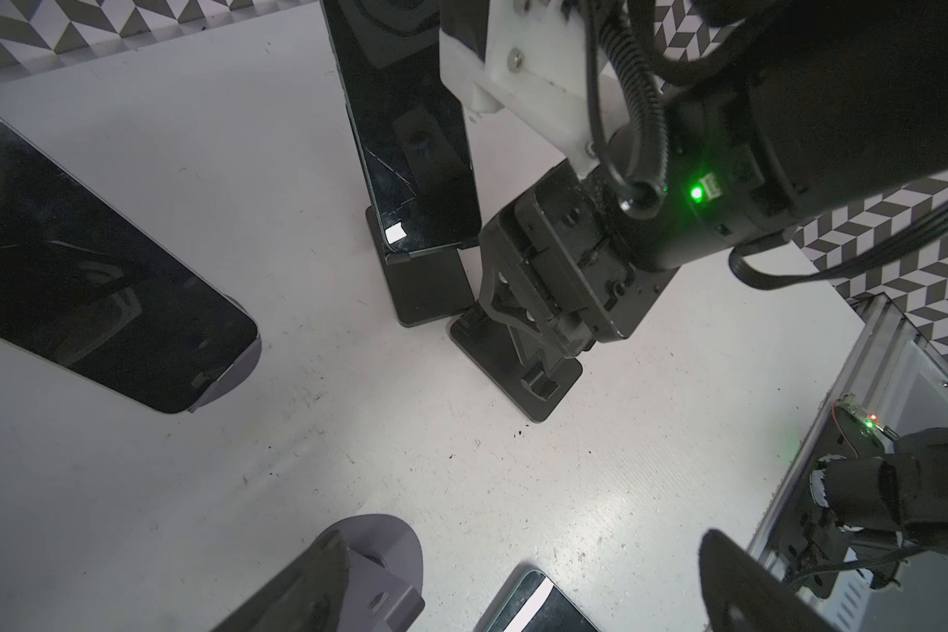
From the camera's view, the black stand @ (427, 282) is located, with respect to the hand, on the left.
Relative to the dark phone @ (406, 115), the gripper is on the right.
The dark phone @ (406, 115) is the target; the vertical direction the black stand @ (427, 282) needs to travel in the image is up.
